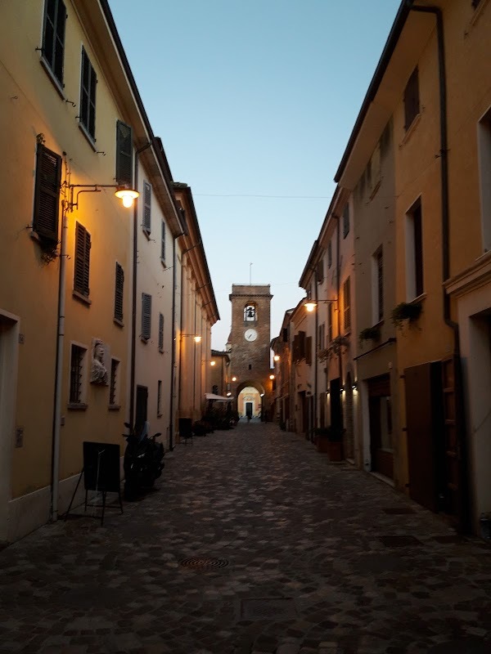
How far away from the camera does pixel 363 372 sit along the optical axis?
14.5 m

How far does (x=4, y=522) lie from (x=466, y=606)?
16.8 ft

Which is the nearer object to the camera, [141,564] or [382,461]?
[141,564]

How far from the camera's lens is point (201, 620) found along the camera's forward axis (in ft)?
15.3

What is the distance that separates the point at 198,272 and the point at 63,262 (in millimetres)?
23758

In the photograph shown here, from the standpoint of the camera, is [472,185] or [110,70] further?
[110,70]

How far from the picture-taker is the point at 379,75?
35.4ft

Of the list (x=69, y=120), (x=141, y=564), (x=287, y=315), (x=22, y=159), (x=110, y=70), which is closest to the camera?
(x=141, y=564)

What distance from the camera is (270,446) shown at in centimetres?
2422

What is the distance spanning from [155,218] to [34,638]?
15.0 meters

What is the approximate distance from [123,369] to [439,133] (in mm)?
8531

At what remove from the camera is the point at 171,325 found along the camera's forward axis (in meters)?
22.0

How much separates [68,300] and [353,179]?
8.91 m

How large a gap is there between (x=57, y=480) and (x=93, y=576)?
298 cm

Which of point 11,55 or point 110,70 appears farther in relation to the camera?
point 110,70

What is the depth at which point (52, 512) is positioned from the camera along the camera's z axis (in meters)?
8.47

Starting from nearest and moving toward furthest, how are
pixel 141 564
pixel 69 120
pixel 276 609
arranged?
pixel 276 609, pixel 141 564, pixel 69 120

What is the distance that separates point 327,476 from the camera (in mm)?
13922

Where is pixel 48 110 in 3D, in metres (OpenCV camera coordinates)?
(-2.78, -3.06, 8.42)

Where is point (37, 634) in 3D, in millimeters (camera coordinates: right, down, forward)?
(-1521, 2250, 4355)

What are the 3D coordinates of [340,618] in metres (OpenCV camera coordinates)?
(0.74, 2.29, 4.68)

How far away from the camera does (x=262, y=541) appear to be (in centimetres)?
742

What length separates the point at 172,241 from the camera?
73.3 feet
